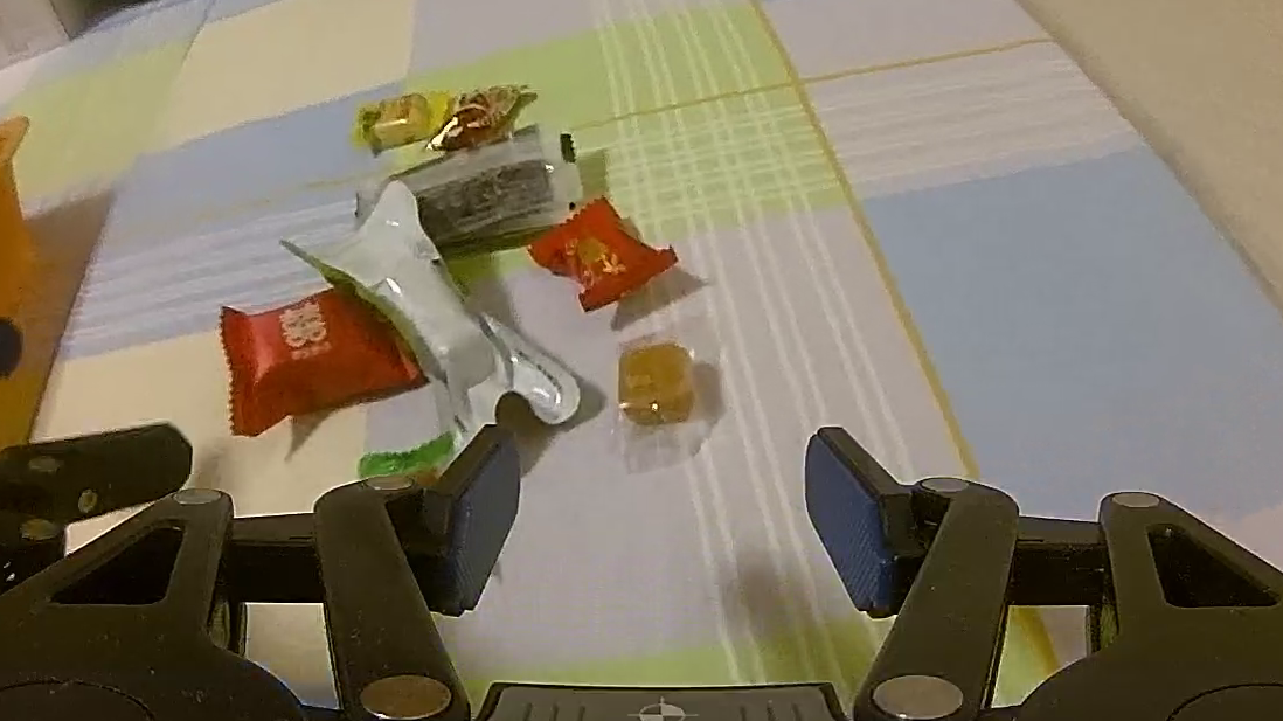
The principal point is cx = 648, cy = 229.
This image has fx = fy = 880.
xyz of the red packet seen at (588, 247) relative to the camera, in inches, axes x forward, y right, z up. -> (11.2, -0.9, -0.1)
From the gripper camera's point of view, where exactly is the brown sweet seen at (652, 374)? Please answer with x, y, z in inches using the axes x forward, y right, z up. -> (9.9, -0.1, -1.6)
